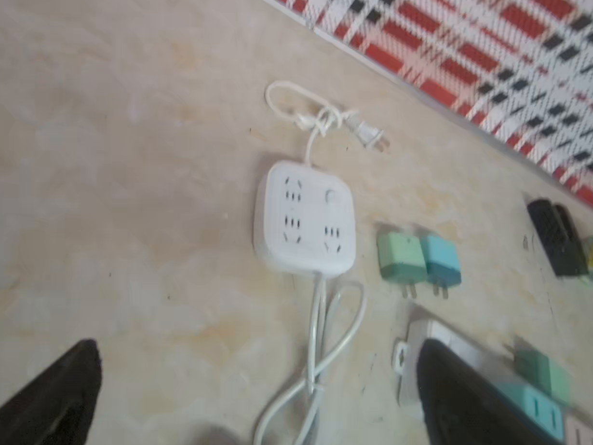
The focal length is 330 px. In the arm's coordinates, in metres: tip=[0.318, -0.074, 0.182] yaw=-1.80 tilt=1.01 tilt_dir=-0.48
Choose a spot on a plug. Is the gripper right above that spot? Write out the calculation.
Plug: pixel (403, 267)
Where the gripper would land: (165, 364)
Gap right in the image ≈ 0.224 m
Gap up in the image ≈ 0.080 m
Image right, in the arm's axes = (cos(yaw), sin(yaw)) = (cos(-1.80), sin(-1.80)) = (-0.227, -0.974)
Image up, in the arm's axes = (-sin(yaw), cos(yaw)) = (0.974, -0.227)
Move = gap right × image right + gap up × image up = 0.224 × (-0.227, -0.974) + 0.080 × (0.974, -0.227) = (0.027, -0.236) m
Target = tip + move = (0.318, -0.074) + (0.027, -0.236) = (0.345, -0.310) m
Length of the move = √(0.027² + (-0.236)²) = 0.238 m
Lined up (within 0.02 m)? 0.238 ≥ 0.02, so no
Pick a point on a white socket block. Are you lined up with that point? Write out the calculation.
White socket block: pixel (303, 211)
Where the gripper would land: (165, 364)
Gap right in the image ≈ 0.110 m
Gap up in the image ≈ 0.119 m
Image right, in the arm's axes = (cos(yaw), sin(yaw)) = (cos(-1.80), sin(-1.80)) = (-0.227, -0.974)
Image up, in the arm's axes = (-sin(yaw), cos(yaw)) = (0.974, -0.227)
Move = gap right × image right + gap up × image up = 0.110 × (-0.227, -0.974) + 0.119 × (0.974, -0.227) = (0.091, -0.134) m
Target = tip + move = (0.318, -0.074) + (0.091, -0.134) = (0.409, -0.208) m
Length of the move = √(0.091² + (-0.134)²) = 0.162 m
Lined up (within 0.02 m)? 0.162 ≥ 0.02, so no
